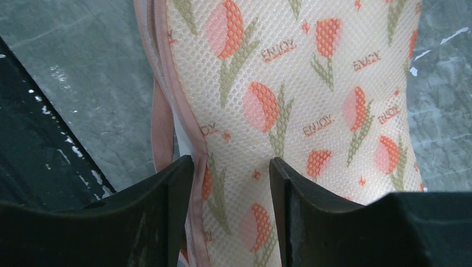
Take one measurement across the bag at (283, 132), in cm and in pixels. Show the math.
Real size ≈ 18.7 cm
Edge pixels: (152, 133), (409, 132)
Size in pixels = √((409 - 152)² + (133 - 132)²) = 257 px
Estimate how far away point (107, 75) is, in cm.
15.9
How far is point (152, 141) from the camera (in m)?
0.16
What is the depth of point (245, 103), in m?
0.14
